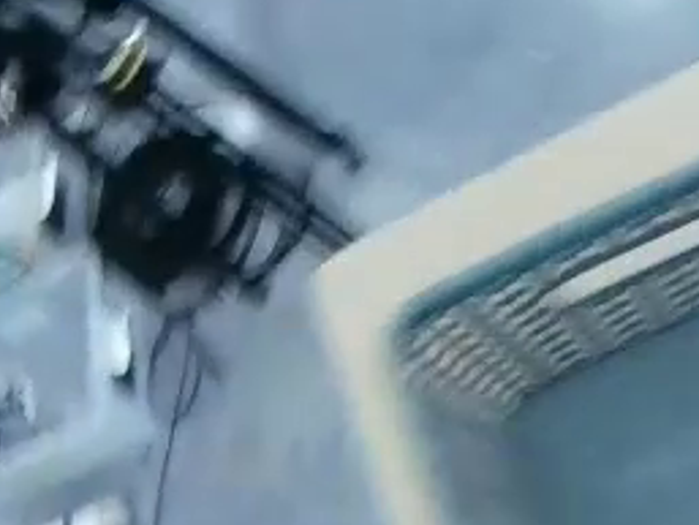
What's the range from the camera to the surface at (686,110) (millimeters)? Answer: 509 mm
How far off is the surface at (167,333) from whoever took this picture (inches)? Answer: 72.4 in
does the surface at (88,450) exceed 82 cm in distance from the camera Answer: Yes
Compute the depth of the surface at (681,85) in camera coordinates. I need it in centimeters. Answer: 51.6 cm
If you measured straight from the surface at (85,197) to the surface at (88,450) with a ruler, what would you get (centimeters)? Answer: 61.9 cm
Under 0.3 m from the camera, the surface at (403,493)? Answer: No
